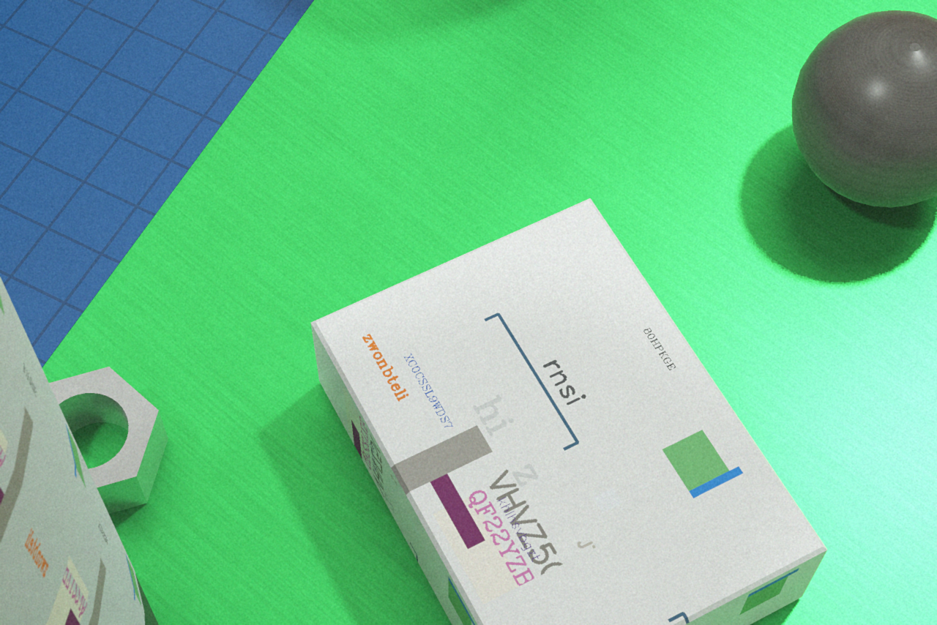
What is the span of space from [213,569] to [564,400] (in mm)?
78

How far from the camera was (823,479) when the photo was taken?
342 millimetres

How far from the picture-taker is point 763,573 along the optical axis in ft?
0.995

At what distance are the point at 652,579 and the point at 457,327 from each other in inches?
2.50

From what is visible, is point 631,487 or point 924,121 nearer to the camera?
point 631,487

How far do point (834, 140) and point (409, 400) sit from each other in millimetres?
108

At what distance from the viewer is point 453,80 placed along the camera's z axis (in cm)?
39.2

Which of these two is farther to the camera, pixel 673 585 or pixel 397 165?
pixel 397 165

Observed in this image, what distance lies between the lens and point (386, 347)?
326 millimetres

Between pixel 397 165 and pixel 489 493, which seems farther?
pixel 397 165

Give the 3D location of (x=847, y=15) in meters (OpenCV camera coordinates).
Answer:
(0.092, -0.072, 0.403)

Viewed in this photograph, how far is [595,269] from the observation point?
13.19 inches

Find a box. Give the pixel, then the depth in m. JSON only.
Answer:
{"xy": [561, 441], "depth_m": 0.316}

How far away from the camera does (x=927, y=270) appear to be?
0.367 m

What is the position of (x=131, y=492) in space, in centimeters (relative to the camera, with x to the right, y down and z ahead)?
(-6.7, 3.6, 33.1)

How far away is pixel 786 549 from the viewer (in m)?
0.306

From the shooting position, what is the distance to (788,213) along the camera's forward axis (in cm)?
37.4

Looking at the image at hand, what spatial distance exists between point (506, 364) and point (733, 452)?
0.047m
